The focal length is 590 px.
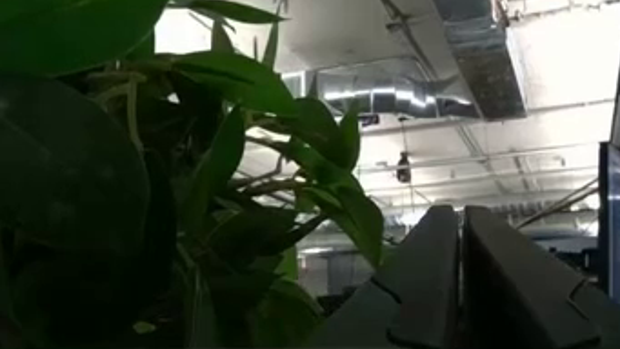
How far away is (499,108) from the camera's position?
3688mm

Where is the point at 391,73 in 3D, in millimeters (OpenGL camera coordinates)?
(567, 693, -3987)

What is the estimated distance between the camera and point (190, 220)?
0.529 ft

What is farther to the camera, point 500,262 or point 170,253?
point 170,253

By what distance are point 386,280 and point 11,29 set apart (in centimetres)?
9.1

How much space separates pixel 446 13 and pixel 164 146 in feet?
9.088

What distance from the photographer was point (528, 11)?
2907mm

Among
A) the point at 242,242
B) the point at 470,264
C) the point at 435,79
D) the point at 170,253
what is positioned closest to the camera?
the point at 470,264

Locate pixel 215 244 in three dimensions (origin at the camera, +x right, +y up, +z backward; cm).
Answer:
(-3.0, -2.3, -20.5)

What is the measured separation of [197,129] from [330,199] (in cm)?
6.3

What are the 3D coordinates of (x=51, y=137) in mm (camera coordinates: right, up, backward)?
(-44, 7, -111)

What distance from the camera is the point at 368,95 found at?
156.05 inches

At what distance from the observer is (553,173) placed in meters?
4.897

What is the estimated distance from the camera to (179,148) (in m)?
0.176

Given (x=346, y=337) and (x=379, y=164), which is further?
(x=379, y=164)

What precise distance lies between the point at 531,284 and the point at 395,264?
0.059ft

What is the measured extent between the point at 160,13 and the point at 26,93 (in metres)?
0.028

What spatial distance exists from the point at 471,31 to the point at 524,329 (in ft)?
9.652

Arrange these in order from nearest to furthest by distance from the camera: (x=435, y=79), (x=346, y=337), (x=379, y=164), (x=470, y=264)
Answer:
(x=346, y=337) → (x=470, y=264) → (x=435, y=79) → (x=379, y=164)

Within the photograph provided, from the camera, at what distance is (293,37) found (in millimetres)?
3811

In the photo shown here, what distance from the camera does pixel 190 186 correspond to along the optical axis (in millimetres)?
155

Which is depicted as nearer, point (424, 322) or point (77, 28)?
point (424, 322)

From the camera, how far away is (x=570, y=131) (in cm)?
429.1
